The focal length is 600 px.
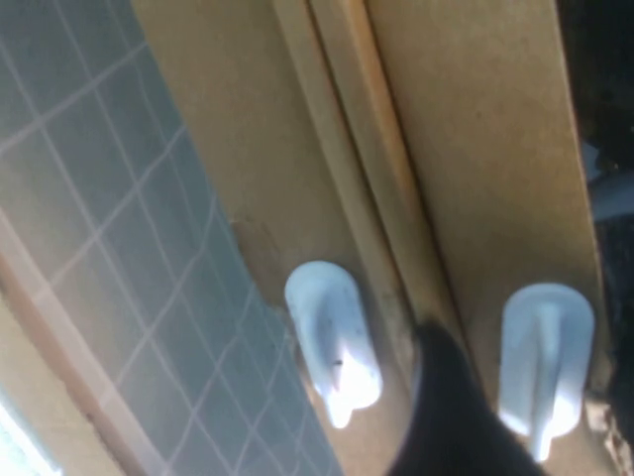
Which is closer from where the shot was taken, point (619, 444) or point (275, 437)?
point (619, 444)

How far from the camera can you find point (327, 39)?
0.324ft

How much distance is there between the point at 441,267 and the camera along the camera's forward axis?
11.7 cm

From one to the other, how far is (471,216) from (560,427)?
1.86 inches

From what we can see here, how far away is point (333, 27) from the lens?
0.098 meters

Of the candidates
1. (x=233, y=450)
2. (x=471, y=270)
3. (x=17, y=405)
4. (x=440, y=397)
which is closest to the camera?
(x=440, y=397)

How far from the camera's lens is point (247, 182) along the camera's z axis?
0.118 metres

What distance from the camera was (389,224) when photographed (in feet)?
0.367

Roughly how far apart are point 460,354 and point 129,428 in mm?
147

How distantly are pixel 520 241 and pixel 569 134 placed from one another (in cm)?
2.1

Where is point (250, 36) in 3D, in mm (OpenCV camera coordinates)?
(-10, -36, 103)

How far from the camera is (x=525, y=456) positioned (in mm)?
68

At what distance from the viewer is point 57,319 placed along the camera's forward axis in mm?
183

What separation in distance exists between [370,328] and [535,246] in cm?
3.7

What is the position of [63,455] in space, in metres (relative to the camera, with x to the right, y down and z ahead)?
(-0.079, 0.068, 0.195)

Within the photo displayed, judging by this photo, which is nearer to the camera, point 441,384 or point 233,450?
point 441,384

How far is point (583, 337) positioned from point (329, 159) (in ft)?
0.188

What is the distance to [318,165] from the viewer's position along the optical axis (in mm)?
111

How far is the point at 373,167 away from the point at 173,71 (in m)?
0.041

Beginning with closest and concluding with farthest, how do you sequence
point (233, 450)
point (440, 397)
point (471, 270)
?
point (440, 397) → point (471, 270) → point (233, 450)

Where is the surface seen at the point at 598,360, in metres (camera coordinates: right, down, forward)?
(0.056, 0.022, 0.116)

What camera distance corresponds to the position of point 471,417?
0.077 meters

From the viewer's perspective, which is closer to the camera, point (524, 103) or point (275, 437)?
point (524, 103)
